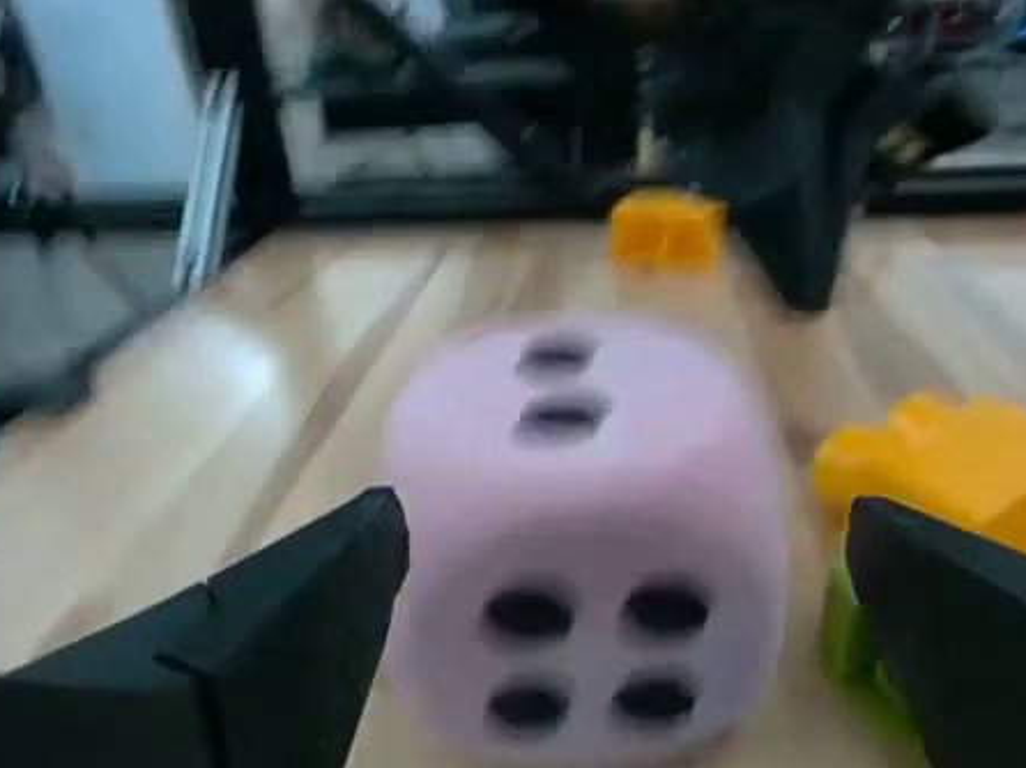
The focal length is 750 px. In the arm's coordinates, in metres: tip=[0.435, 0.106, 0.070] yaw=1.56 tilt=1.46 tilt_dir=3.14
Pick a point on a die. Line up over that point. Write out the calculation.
Die: pixel (580, 543)
Spot straight below the gripper: below the image
Error right in the image ≈ -0.007 m
Error up in the image ≈ 0.015 m
Image right, in the arm's axes = (cos(yaw), sin(yaw)) = (cos(1.56), sin(1.56)) = (0.011, 1.000)
Image up, in the arm's axes = (-sin(yaw), cos(yaw)) = (-1.000, 0.011)
Move = error right · image right + error up · image up = -0.007 · (0.011, 1.000) + 0.015 · (-1.000, 0.011) = (-0.015, -0.007) m
New position = tip + move = (0.435, 0.106) + (-0.015, -0.007) = (0.420, 0.099) m
Length of the move = √((-0.015)² + (-0.007)²) = 0.017 m
Lined up before moving (within 0.02 m)? 0.017 < 0.02, so yes
